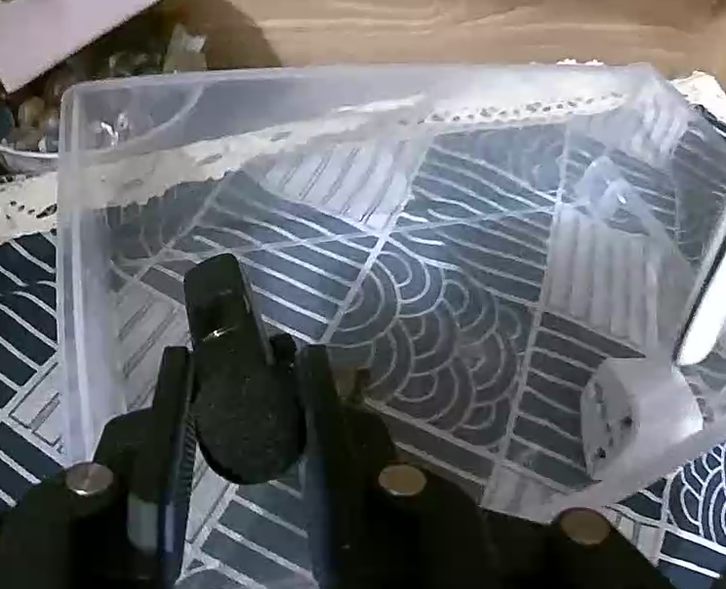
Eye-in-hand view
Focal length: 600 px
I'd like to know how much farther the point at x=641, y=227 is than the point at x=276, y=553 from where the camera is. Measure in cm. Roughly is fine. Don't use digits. Eleven centimetres
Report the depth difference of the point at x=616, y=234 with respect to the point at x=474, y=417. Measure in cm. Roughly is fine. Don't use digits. Eight centimetres
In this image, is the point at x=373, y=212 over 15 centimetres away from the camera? Yes
